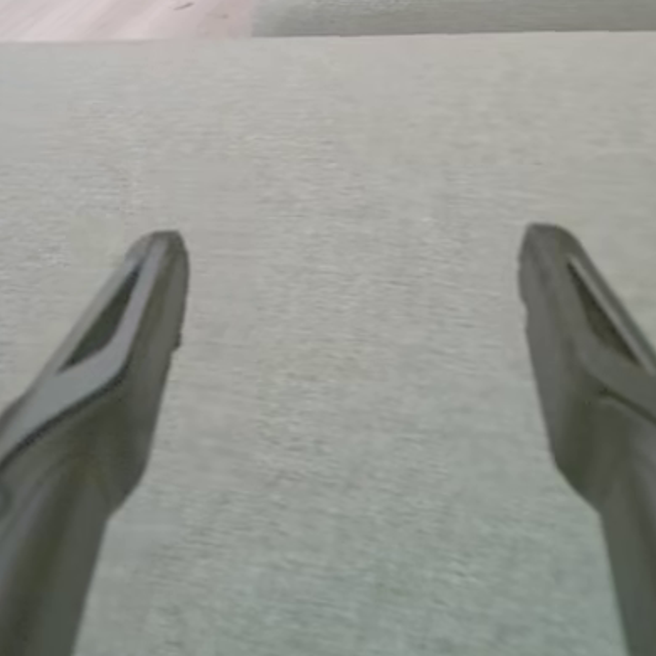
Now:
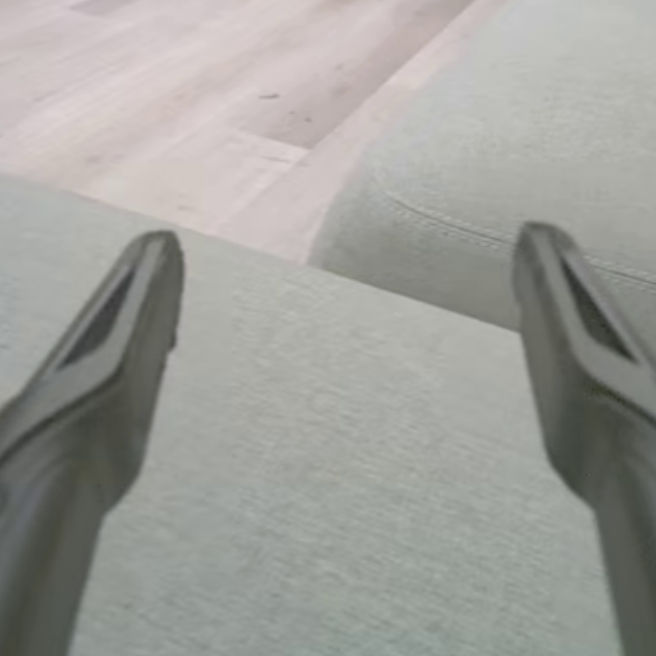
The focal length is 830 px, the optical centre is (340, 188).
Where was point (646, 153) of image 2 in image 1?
out of view
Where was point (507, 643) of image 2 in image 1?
[377, 139]
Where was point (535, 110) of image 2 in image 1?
out of view
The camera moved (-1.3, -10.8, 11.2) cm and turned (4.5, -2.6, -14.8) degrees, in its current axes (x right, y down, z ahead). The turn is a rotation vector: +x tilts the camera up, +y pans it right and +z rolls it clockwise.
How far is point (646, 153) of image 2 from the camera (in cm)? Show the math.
In image 1: out of view, so can't triangulate
Depth by eye ≈ 53.7 cm
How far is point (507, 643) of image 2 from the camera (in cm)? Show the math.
In image 1: (377, 139)
Lens distortion: small
With the camera's turn undone = (377, 139) rotated by (-4.5, 2.6, 14.8) degrees = (417, 219)
Shift in y = 219 − 643 = -424 px
Pixels from centre = 219 − 188 = 31 px
Depth = (focal length × move down − pixels from centre × move ahead) ÷ shift = (830 × (-10.8) − 31 × 11.2) ÷ (-424) = (-8964 − 347.2) ÷ (-424) = -9311.2 ÷ (-424) = 22.0 cm
